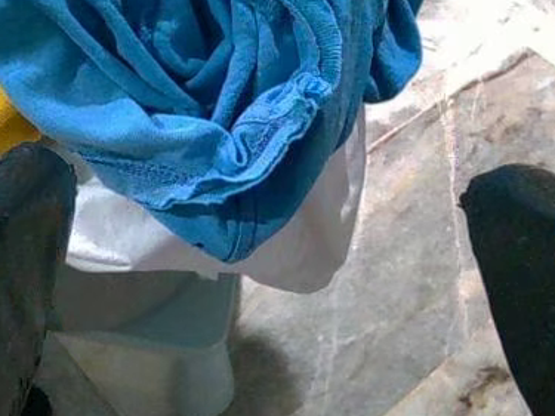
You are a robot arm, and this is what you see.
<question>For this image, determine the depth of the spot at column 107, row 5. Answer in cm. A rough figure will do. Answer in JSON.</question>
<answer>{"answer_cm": 20}</answer>
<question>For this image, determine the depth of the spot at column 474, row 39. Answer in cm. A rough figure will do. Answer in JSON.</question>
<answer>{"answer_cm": 113}</answer>
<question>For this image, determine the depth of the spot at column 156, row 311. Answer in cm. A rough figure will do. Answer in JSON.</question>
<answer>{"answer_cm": 53}</answer>
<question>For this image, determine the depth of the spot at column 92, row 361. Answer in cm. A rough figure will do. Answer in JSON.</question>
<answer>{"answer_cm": 79}</answer>
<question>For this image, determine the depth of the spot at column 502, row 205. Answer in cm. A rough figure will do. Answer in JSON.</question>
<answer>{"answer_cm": 9}</answer>
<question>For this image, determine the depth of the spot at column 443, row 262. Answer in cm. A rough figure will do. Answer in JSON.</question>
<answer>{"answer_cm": 92}</answer>
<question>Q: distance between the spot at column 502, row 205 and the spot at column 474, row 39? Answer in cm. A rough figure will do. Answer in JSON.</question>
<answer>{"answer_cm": 113}</answer>
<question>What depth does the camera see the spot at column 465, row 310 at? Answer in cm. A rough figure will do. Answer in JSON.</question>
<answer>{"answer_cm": 89}</answer>
